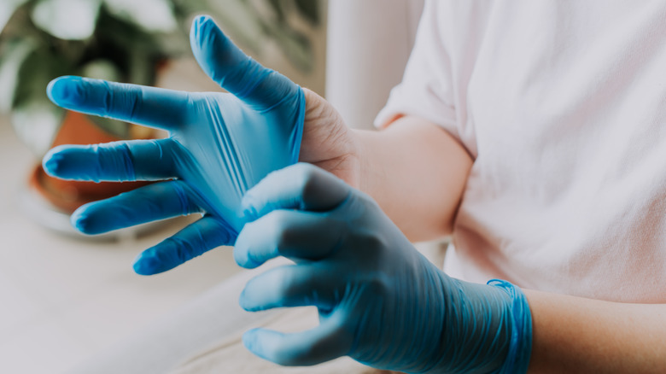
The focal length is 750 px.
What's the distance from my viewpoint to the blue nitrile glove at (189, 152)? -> 42.2 cm
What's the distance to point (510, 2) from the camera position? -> 47.4 cm
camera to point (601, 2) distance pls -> 44.2 cm
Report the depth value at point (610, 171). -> 43.5 cm
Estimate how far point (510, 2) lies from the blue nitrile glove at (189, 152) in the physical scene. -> 22.1 cm
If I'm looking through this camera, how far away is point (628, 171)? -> 43.0 cm
